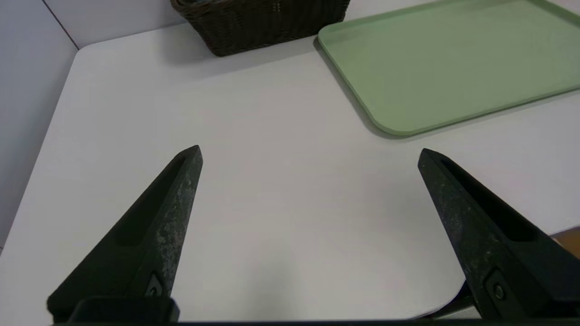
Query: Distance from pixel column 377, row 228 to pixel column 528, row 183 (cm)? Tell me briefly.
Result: Best guess: 15.5 cm.
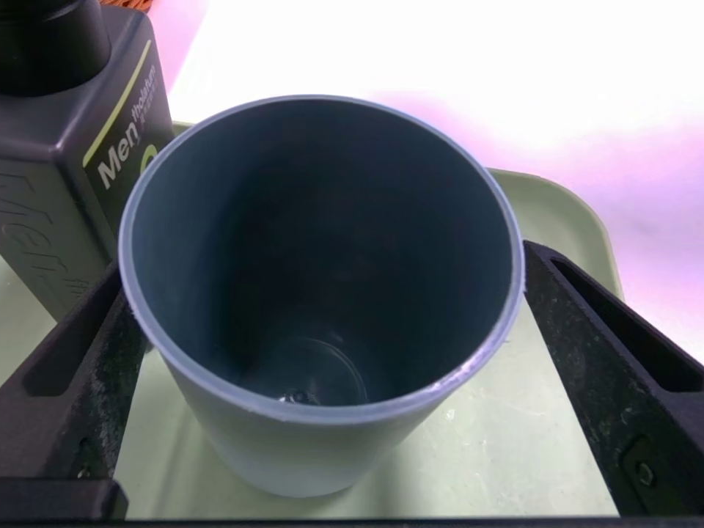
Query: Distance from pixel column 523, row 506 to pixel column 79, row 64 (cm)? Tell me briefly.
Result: Best guess: 18.2 cm.
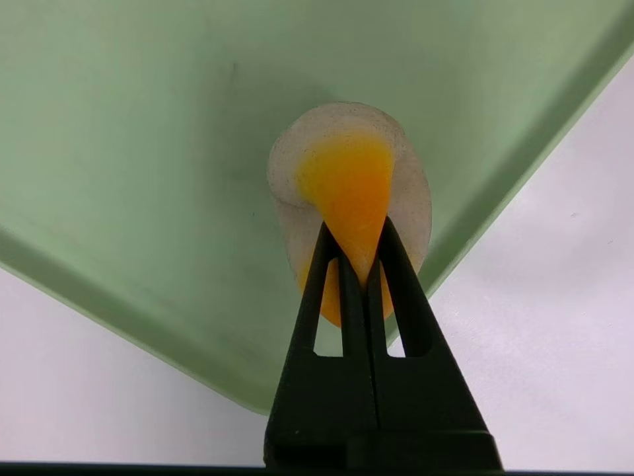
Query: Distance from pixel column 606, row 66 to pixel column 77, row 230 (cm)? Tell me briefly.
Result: Best guess: 21.2 cm.
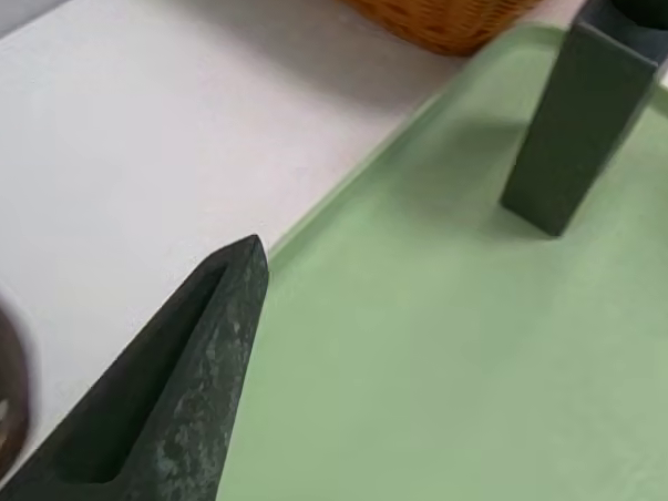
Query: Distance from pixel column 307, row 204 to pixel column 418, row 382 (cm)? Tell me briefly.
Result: Best guess: 9.2 cm.
